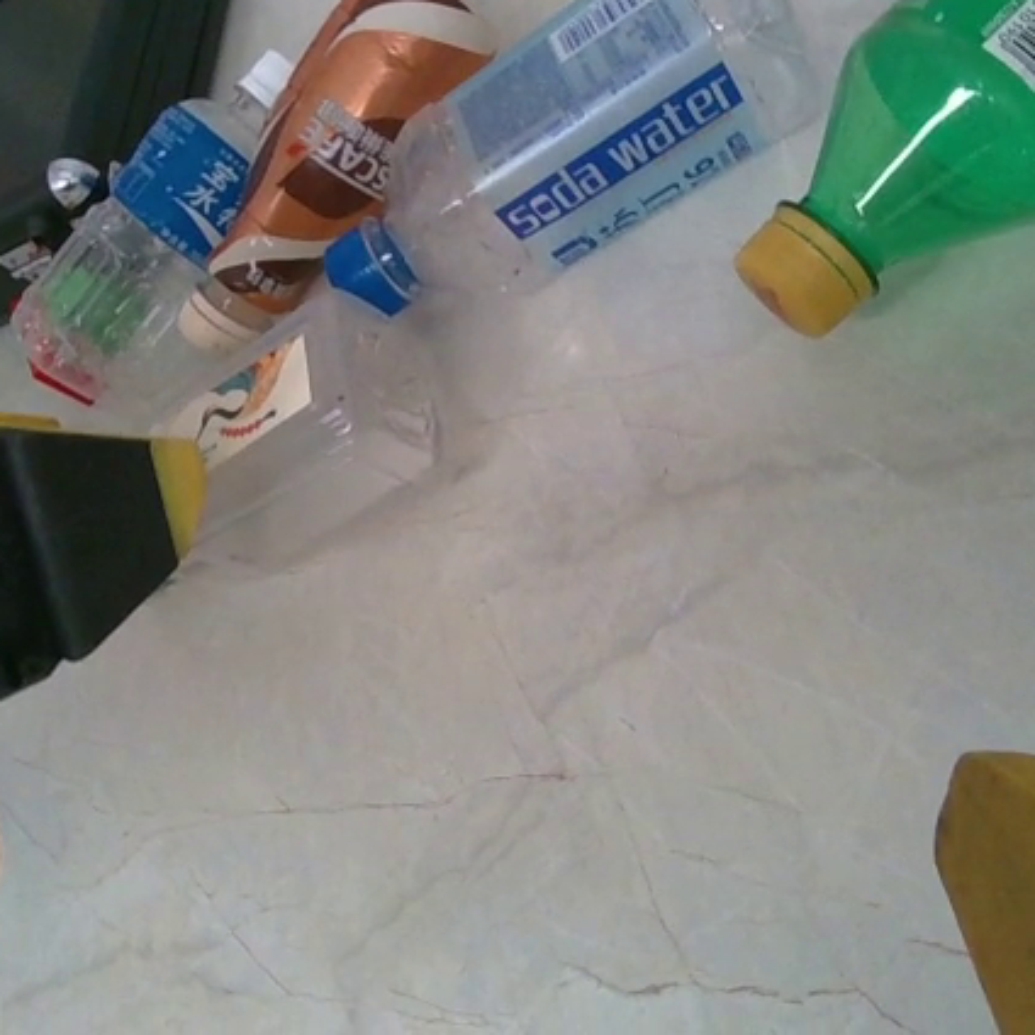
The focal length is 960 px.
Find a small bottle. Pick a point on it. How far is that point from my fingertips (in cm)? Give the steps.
Where the fingertips would meet: at (464, 814), depth ~ 9.3 cm
Small bottle: at (673, 71), depth ~ 25.7 cm
Forward = object depth - fingertip depth = 25.7 - 9.3 = 16.4 cm
Right of the fingertips ~ 5.9 cm
Down from the fingertips ~ -13.8 cm
Total distance = sqrt(forward**2 + right**2 + down**2) = sqrt(16.4**2 + 5.9**2 + (-13.8)**2) = 22.2 cm
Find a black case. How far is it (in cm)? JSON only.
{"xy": [105, 35], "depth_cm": 44.8}
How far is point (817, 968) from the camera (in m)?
0.205
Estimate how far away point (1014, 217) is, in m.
0.219
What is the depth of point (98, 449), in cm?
23.7
